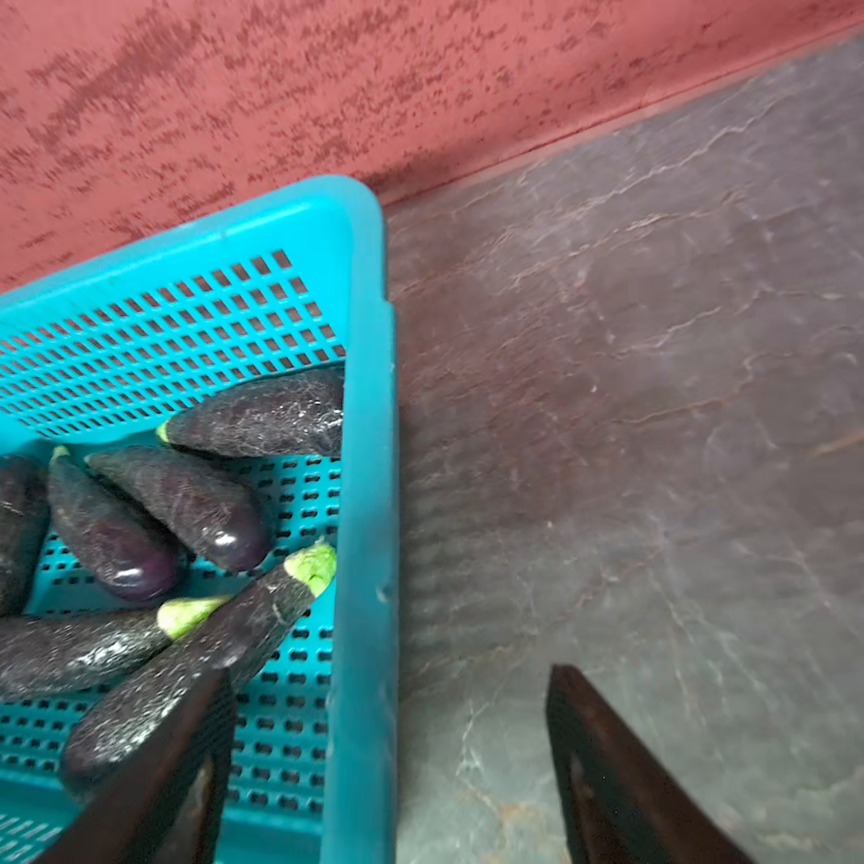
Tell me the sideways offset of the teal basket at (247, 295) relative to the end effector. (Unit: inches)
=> left by 2.6
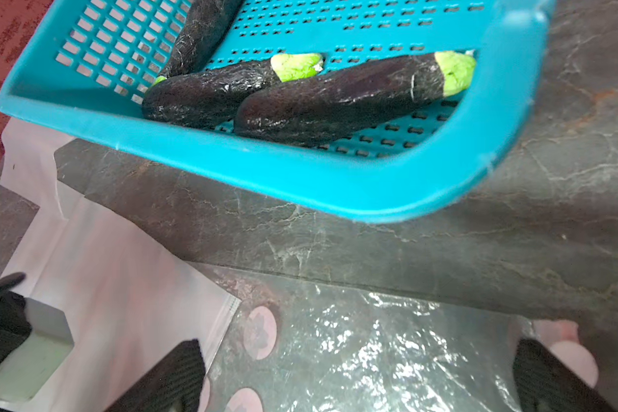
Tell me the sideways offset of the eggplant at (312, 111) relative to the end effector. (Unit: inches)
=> left by 1.1
